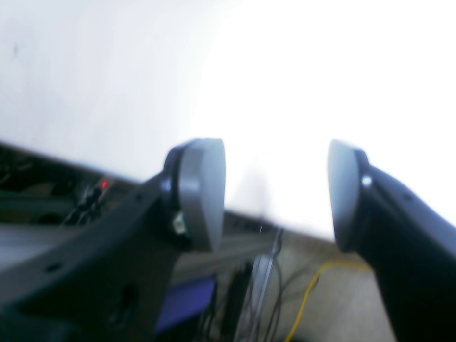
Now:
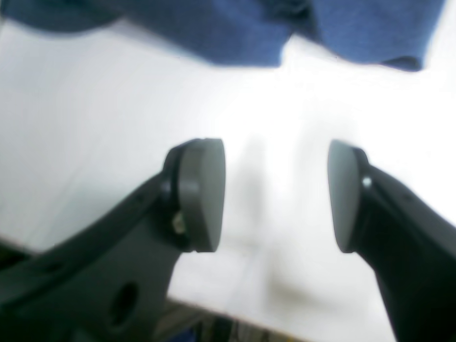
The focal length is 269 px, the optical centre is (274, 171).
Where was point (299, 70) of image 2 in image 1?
out of view
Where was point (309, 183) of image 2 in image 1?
[341, 93]
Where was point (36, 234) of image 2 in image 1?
[77, 151]
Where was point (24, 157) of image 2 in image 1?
[66, 82]
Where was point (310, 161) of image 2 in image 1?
[343, 72]
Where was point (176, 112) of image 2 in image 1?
[210, 32]
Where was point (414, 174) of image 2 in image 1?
[450, 80]
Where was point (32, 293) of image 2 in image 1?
on the gripper
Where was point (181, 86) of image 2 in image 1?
[215, 8]
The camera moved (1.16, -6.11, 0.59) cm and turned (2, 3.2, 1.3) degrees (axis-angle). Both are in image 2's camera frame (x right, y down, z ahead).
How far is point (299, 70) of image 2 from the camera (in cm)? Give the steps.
Match in image 1: out of view, so can't triangulate
Depth ≈ 21.7 cm
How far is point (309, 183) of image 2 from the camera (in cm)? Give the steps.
Match in image 1: (341, 93)
Lens distortion: small
Corrected for the turn = (341, 93) rotated by (-2, -3.2, -1.3) degrees = (323, 103)
Parallax in y = 103 − 183 = -80 px
Pixels from centre = 103 − 171 = -68 px
Depth = (focal length × move down − pixels from centre × move ahead) / parallax = (269 × (-6.11) − (-68) × 0.59) / (-80) = (-1643.59 − (-40.12)) / (-80) = -1603.47 / (-80) = 20.0 cm
